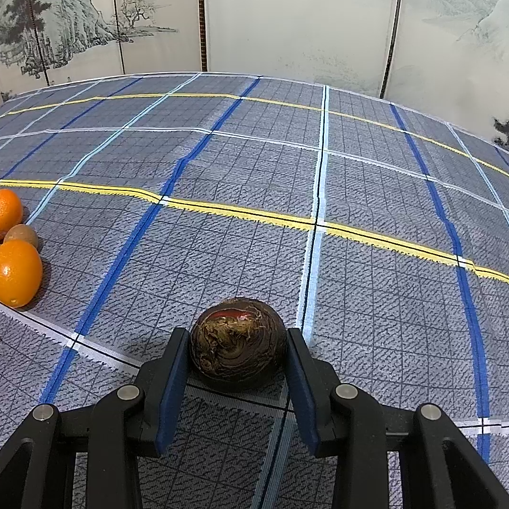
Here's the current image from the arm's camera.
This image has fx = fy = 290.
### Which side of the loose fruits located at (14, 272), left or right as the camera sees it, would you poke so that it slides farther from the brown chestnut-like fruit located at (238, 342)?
right

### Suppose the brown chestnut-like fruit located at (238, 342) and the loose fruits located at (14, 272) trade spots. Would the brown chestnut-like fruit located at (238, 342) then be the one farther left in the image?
yes

